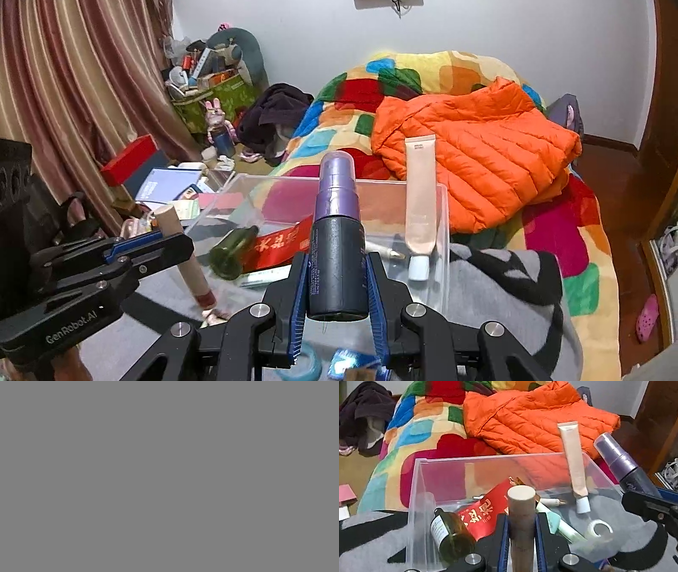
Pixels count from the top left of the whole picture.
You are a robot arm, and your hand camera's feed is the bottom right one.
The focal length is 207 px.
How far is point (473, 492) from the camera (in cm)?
29.7
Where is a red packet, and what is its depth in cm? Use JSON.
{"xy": [486, 513], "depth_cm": 26.6}
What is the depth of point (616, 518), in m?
0.261
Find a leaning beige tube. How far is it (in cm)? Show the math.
Pixel: (571, 465)
Edge pixels: (567, 422), (587, 513)
Size in pixels = √((587 − 567)² + (513 − 422)²) = 93 px
True size ≈ 14.4 cm
Depth = focal length × true size ÷ size in pixels = 207 × 14.4 ÷ 93 = 32.1 cm
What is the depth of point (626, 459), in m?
0.164
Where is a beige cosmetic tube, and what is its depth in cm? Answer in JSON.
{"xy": [520, 519], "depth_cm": 11.0}
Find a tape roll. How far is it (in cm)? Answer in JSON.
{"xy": [600, 530], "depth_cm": 26.5}
